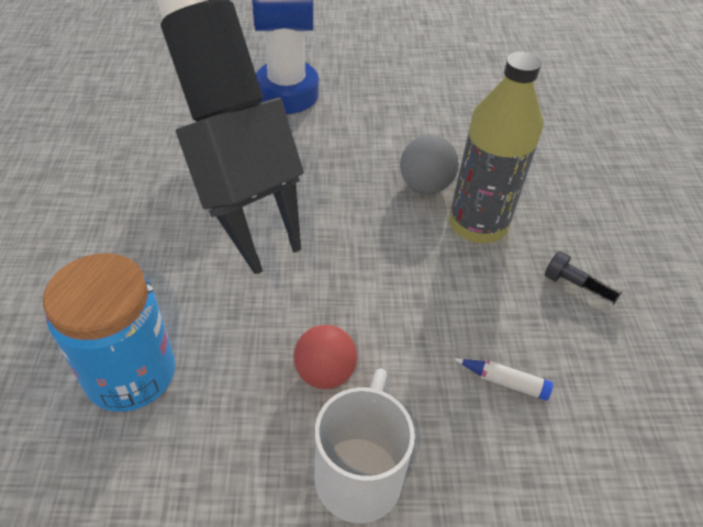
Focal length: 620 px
(1) Ranking the mug near column 364, row 448 and the ball near column 428, row 164 by distance from the camera, which comes out farther?
(a) the ball (b) the mug
Solution: a
(2) How far is the point at column 345, row 403 from me, looking through this camera?
(a) 91.0 centimeters (b) 25.0 centimeters (c) 47.7 centimeters
Solution: c
(3) Need depth of the bottle near column 498, row 154 from the camera.
(a) 59.9 centimeters (b) 597.2 centimeters (c) 277.5 centimeters (d) 128.9 centimeters
Solution: a
(4) Between the point at column 66, row 279 and the point at column 174, row 165, which is at greater depth?
(a) the point at column 174, row 165 (b) the point at column 66, row 279
Solution: a
(5) What's the depth of the jar near column 110, row 331 in this frame?
(a) 21.7 centimeters (b) 45.4 centimeters (c) 10.4 centimeters
Solution: b
(6) How much farther away does the point at column 265, row 86 sit than the point at column 211, row 183?
(a) 20.3 centimeters (b) 35.7 centimeters (c) 62.9 centimeters (d) 110.7 centimeters
Solution: b
(7) Say the depth of the point at column 134, row 397.
(a) 52.2 centimeters (b) 79.4 centimeters (c) 120.6 centimeters
Solution: a
